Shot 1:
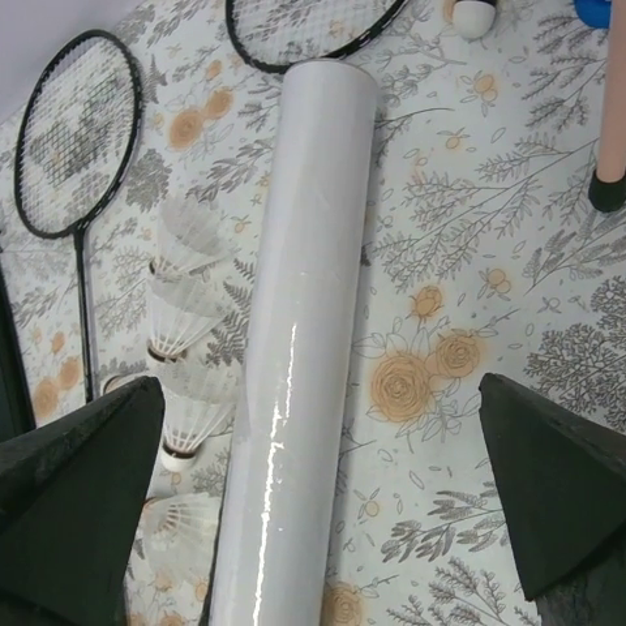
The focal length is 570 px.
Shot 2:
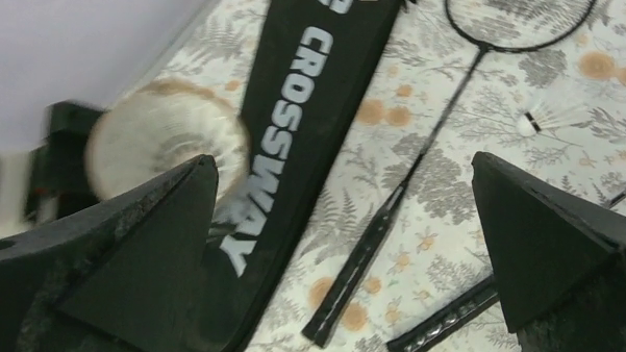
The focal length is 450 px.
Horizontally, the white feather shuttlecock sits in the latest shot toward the right.
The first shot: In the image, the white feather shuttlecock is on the left.
